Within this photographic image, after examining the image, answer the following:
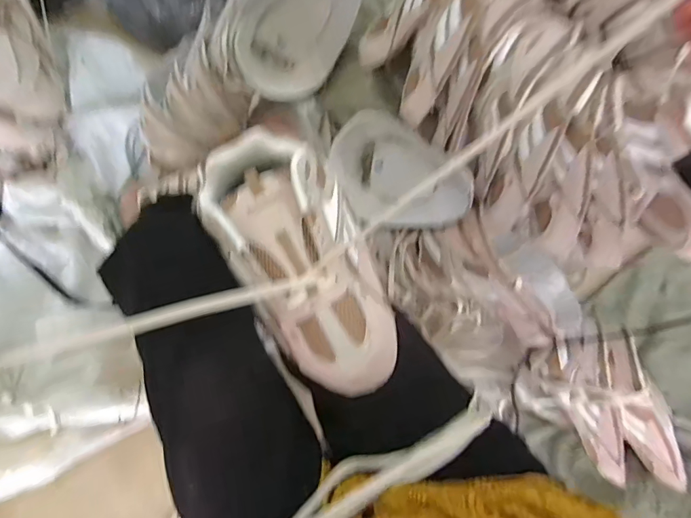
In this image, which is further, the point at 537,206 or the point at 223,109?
the point at 223,109

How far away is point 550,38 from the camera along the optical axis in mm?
486

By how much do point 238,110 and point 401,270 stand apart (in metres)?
0.40

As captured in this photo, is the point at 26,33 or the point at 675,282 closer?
the point at 26,33

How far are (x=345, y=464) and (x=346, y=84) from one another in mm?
594

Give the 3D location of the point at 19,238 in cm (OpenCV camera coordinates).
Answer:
(-57.4, -3.7, 66.0)

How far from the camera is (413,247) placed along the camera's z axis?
612 millimetres

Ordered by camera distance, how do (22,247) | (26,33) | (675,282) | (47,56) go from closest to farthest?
(26,33) < (47,56) < (22,247) < (675,282)

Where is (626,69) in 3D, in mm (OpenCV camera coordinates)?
(310, -212, 497)

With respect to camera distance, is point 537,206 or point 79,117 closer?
point 537,206

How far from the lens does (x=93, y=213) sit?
67.9cm

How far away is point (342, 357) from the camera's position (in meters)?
0.35

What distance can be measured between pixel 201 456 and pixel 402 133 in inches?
18.89

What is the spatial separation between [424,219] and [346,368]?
31.3 centimetres

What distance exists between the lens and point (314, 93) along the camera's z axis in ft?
2.40

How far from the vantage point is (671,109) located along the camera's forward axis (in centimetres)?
47.1

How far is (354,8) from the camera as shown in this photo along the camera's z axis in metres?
0.63

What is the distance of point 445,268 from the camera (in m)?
0.59

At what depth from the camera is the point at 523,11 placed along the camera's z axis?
497mm

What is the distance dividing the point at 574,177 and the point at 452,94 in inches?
7.02

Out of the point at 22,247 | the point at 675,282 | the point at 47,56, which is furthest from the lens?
the point at 675,282

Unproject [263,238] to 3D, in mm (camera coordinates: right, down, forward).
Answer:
(-73, -18, 351)

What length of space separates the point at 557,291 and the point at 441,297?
0.19 meters
